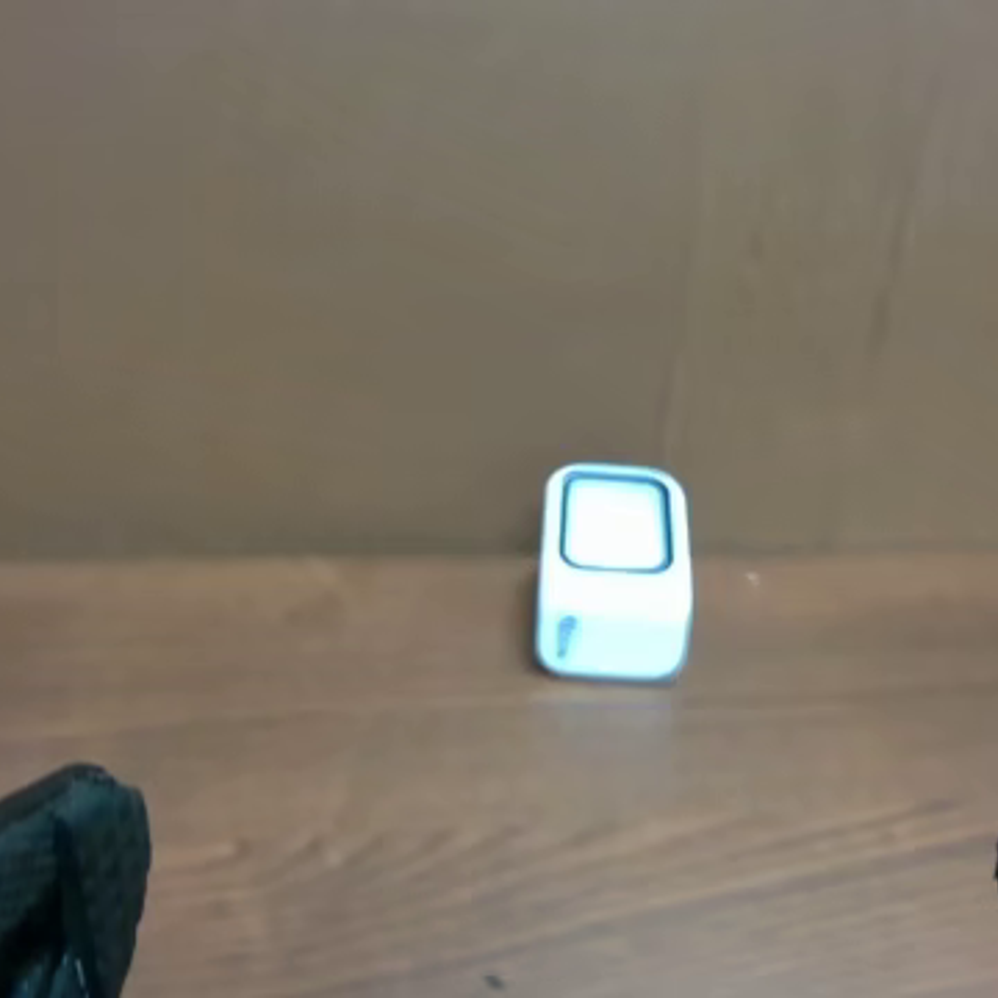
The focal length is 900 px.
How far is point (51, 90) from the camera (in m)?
0.516
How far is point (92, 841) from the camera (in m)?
0.089
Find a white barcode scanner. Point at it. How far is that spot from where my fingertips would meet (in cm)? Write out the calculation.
Where the fingertips would meet: pixel (554, 821), depth ≈ 9.5 cm
White barcode scanner: pixel (611, 586), depth ≈ 54.1 cm
Forward = object depth − fingertip depth = 54.1 − 9.5 = 44.6 cm
Right of the fingertips ≈ 2.9 cm
Down from the fingertips ≈ 1.6 cm
Total distance = √(forward² + right² + down²) = √(44.6² + 2.9² + 1.6²) = 44.7 cm
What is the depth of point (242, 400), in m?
0.619
